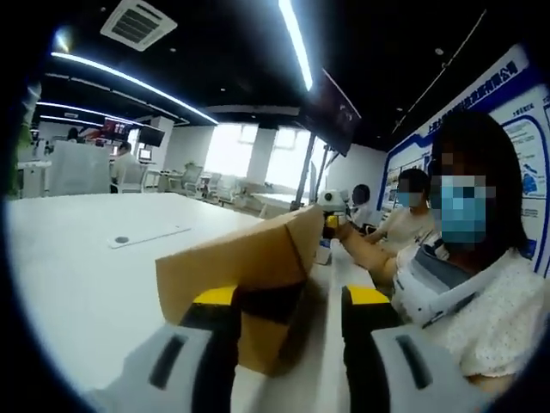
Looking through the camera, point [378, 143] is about 404.3 cm away.
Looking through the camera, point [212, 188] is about 415.6 cm away.
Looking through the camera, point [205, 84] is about 285.4 cm away.
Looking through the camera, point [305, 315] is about 26.0 cm away.
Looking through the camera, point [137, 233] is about 35.6 cm away.
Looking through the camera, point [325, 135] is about 95.8 cm away.
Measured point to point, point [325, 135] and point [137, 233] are 98.7 cm apart.
